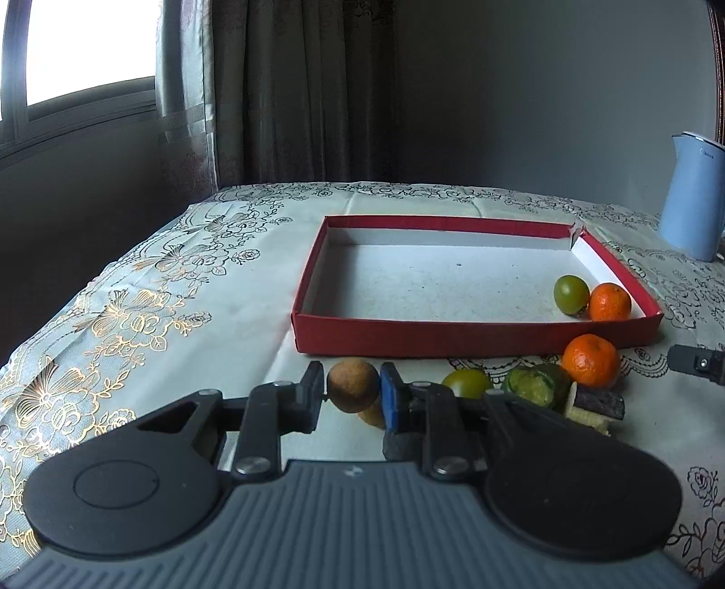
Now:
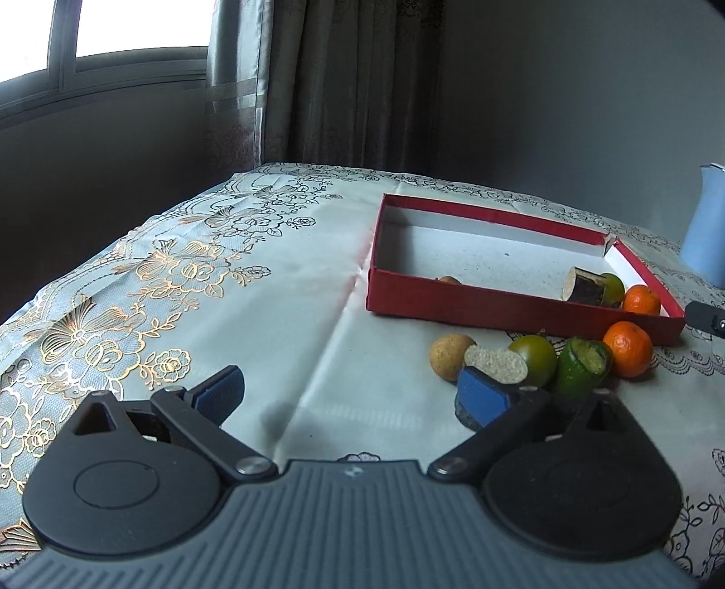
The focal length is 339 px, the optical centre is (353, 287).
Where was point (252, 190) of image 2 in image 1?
[205, 222]
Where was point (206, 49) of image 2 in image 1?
[154, 78]
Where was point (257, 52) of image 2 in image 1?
[202, 76]
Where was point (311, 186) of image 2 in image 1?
[262, 211]
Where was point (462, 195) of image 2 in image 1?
[419, 200]
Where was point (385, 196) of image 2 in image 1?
[326, 219]
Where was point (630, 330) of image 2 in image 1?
[590, 346]
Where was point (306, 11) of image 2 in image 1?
[247, 27]
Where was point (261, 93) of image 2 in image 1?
[209, 118]
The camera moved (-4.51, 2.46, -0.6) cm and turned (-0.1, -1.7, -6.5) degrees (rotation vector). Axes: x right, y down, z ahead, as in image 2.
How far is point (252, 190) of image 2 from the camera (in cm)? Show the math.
Same point in image 1: (205, 222)
Lens distortion: too large to triangulate
Depth by eye ≈ 48.5 cm
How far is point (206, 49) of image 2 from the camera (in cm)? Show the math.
Same point in image 1: (154, 78)
Lens distortion: too large to triangulate
Depth by eye ≈ 61.1 cm
